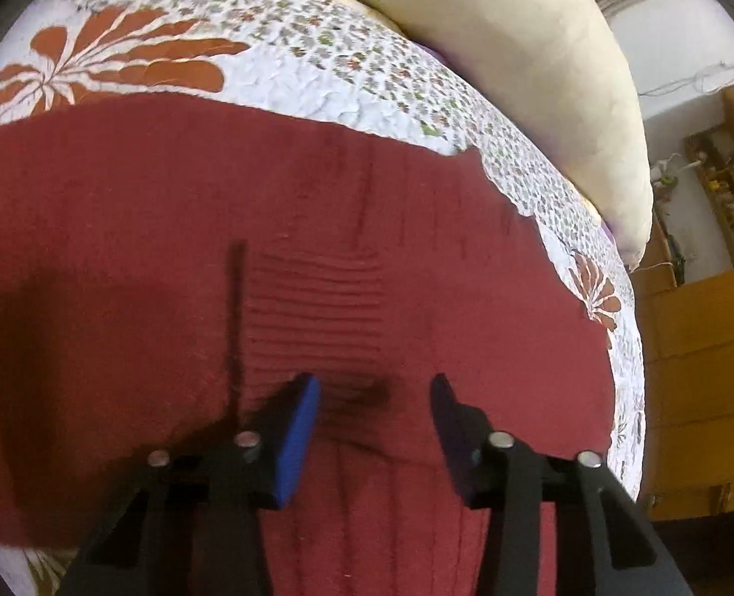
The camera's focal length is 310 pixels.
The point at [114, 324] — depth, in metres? 0.073 m.
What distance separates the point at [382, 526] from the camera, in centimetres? 10.1 cm.
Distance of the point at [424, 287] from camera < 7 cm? No.
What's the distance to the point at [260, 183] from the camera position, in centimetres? 11.6 cm.
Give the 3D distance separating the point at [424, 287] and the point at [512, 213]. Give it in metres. 0.171 m.
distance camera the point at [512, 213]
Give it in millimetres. 261 mm.
